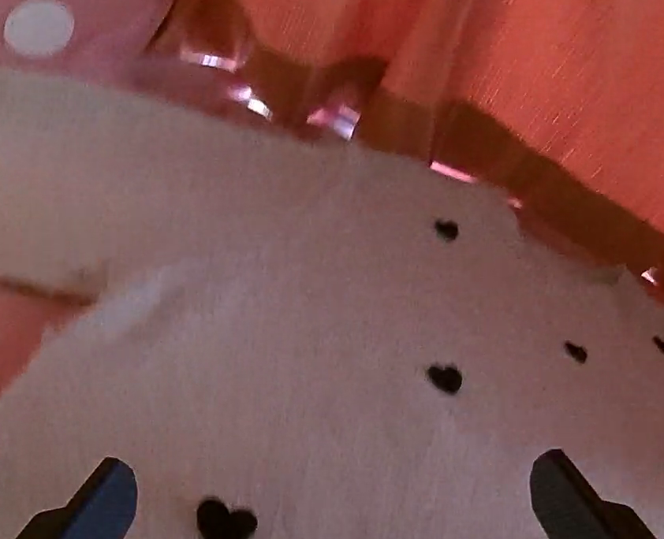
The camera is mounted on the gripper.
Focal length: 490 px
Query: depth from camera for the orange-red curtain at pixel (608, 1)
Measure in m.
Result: 0.258m
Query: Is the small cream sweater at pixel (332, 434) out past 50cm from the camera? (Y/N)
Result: N
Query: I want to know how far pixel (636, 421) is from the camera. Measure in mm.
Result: 307mm
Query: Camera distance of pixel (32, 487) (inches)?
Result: 5.6in
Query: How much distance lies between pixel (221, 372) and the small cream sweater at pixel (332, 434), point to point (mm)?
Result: 59mm
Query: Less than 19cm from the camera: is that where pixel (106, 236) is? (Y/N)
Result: N
